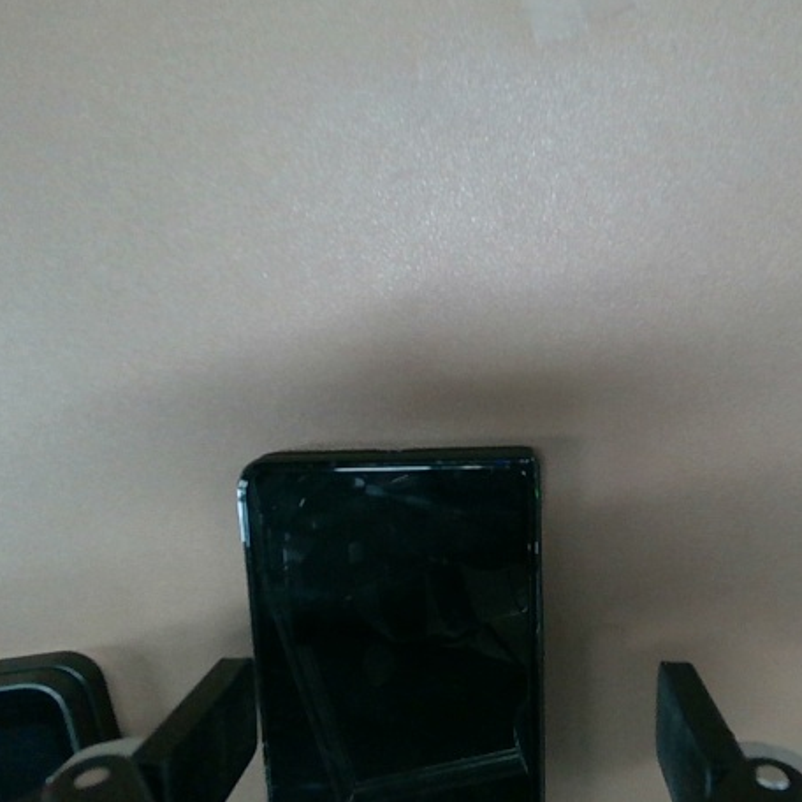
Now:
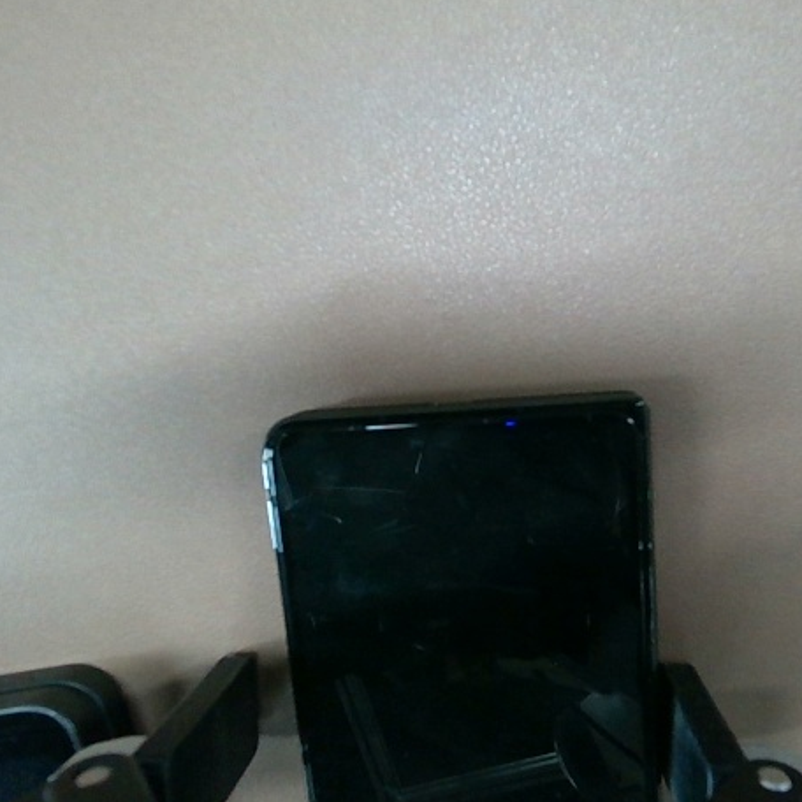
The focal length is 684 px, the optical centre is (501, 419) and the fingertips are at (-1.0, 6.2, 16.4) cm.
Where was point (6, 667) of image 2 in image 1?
[7, 652]
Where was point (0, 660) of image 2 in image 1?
[2, 646]
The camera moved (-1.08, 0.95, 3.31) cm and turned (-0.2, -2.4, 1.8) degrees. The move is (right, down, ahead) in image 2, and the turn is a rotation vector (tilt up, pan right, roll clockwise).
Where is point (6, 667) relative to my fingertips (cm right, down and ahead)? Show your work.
Same point in image 1: (7, 652)
Lens distortion: small
With the camera's turn undone = (7, 652) rotated by (0.2, 2.4, -1.8) degrees = (57, 657)
Disparity in x = 57 - 6 = 51 px
Pixels from centre = 57 - 501 = -444 px
Depth = (focal length * move right - pixels from centre * move ahead) / disparity = (684 * (-1.08) - (-444) * 3.31) / 51 = (-738.72 - (-1469.64)) / 51 = 730.92 / 51 = 14.3 cm
Right of the camera ~ -10.5 cm
Down from the camera ~ 5.3 cm
From the fingertips = (right, down, depth) - fingertips = (-10.5, 5.3, 14.3) - (-1.0, 6.2, 16.4) = (-9.5, -0.9, -2.1) cm
Between the fingers? no
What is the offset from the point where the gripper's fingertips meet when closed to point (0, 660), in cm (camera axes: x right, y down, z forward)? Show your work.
Same point in image 1: (2, 646)
Lens distortion: small
With the camera's turn undone = (2, 646) rotated by (0.2, 2.4, -1.8) degrees = (52, 652)
Disparity in x = 52 - 0 = 52 px
Pixels from centre = 52 - 501 = -449 px
Depth = (focal length * move right - pixels from centre * move ahead) / disparity = (684 * (-1.08) - (-449) * 3.31) / 52 = (-738.72 - (-1486.19)) / 52 = 747.47 / 52 = 14.4 cm
Right of the camera ~ -10.7 cm
Down from the camera ~ 5.1 cm
From the fingertips = (right, down, depth) - fingertips = (-10.7, 5.1, 14.4) - (-1.0, 6.2, 16.4) = (-9.7, -1.1, -2.0) cm
Between the fingers? no
